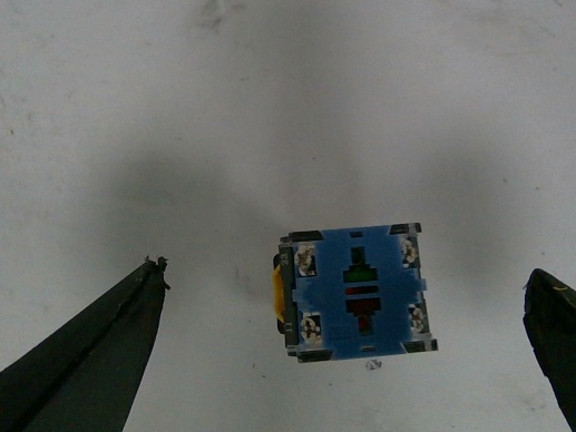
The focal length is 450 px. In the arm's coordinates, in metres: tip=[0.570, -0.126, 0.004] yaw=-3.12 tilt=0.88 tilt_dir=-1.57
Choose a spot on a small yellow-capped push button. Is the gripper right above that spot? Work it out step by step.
Small yellow-capped push button: pixel (354, 306)
Going straight down, the gripper lands at: (338, 264)
Gap right in the picture: about 0.004 m
Gap up in the picture: about -0.009 m
Picture right, in the arm's axes = (cos(yaw), sin(yaw)) = (cos(-3.12), sin(-3.12)) = (-1.000, -0.022)
Picture up, in the arm's axes = (-sin(yaw), cos(yaw)) = (0.022, -1.000)
Move = gap right * picture right + gap up * picture up = 0.004 * (-1.000, -0.022) + (-0.009) * (0.022, -1.000) = (-0.004, 0.009) m
Goal = tip + move = (0.570, -0.126) + (-0.004, 0.009) = (0.566, -0.117) m
Length of the move = sqrt((-0.004)^2 + 0.009^2) = 0.010 m
Lined up (within 0.02 m)? 0.010 < 0.02, so yes
